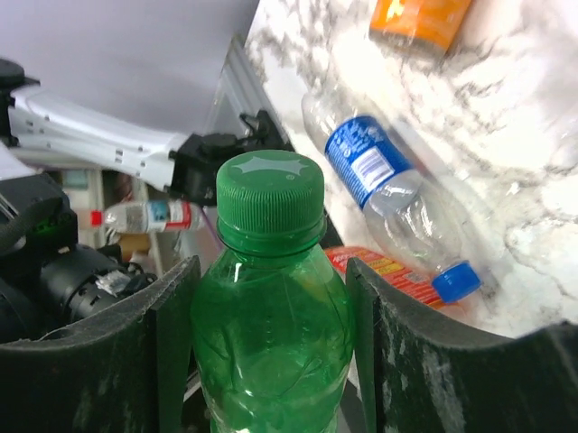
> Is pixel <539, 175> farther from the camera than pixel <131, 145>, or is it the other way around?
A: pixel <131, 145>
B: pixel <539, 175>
A
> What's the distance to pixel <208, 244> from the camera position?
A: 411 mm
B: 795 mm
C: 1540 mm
B
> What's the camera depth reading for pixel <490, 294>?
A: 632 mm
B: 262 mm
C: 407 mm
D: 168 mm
B
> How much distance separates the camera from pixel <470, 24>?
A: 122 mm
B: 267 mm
B
